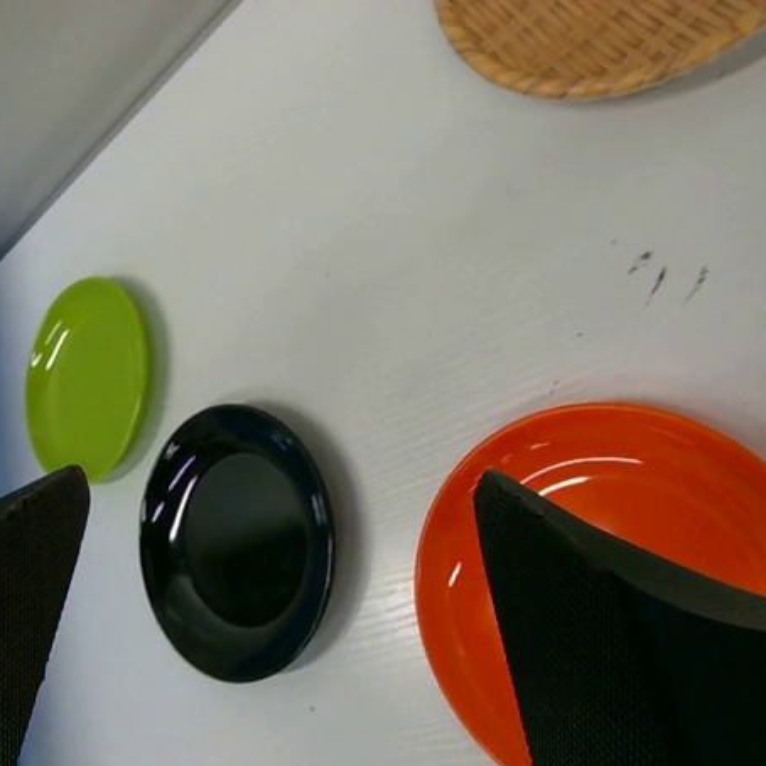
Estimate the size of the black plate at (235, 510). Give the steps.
Real span ≈ 14.6 cm
Edges: (237, 405), (237, 680)
Span in the image = 680 - 405 = 275 px
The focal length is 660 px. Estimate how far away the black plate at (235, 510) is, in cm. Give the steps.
Depth = focal length * real span / span in the image = 660 * 14.6 / 275 = 35.0 cm
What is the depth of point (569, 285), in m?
0.276
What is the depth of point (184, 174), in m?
0.447
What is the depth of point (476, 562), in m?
0.283
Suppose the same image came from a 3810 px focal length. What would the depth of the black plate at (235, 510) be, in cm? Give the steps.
Depth = focal length * real span / span in the image = 3810 * 14.6 / 275 = 202.3 cm
